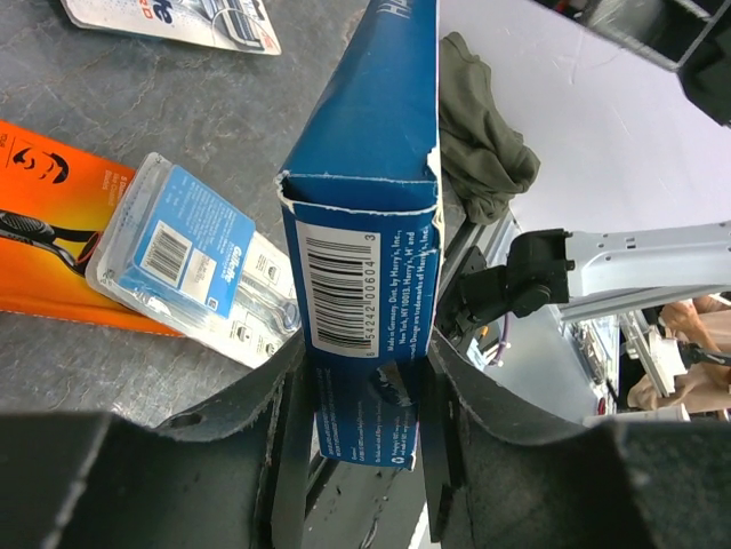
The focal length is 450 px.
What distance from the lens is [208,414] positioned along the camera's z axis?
7.6cm

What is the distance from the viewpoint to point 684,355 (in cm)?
136.0

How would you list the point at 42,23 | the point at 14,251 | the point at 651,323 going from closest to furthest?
1. the point at 14,251
2. the point at 42,23
3. the point at 651,323

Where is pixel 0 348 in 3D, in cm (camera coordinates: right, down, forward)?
(-19.5, 3.8, 23.3)

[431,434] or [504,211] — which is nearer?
[431,434]

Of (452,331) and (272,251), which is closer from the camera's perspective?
(272,251)

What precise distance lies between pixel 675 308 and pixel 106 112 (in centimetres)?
158.4

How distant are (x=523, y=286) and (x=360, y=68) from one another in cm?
44.0

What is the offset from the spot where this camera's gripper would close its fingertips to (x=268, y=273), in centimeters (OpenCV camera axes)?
(-8.0, -2.0, 20.6)

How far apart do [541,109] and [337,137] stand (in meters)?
0.735

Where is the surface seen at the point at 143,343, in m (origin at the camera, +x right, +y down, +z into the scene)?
(-0.147, 0.043, 0.287)

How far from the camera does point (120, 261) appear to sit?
9.37 inches

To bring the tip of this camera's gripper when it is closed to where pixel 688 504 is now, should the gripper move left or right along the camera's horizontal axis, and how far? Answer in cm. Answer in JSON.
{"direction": "right", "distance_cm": 2.3}

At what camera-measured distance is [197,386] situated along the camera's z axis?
0.306m

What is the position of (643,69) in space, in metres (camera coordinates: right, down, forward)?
(0.393, -0.300, 0.641)

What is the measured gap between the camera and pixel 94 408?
25.6cm

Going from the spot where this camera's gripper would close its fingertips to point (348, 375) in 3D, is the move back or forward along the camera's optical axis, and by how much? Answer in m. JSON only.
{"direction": "back", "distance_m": 0.031}

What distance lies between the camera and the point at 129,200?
258 mm

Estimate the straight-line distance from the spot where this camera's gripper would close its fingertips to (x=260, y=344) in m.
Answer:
0.195

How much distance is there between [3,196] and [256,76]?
26.5cm

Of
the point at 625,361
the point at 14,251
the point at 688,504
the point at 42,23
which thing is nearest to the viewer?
the point at 688,504

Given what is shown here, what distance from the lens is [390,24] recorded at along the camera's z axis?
0.148 m

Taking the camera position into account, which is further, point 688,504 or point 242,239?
point 242,239

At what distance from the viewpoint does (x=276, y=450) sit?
0.080 m

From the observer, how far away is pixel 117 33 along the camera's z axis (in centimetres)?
33.2

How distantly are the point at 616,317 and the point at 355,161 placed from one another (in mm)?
1367

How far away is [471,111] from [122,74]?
445 millimetres
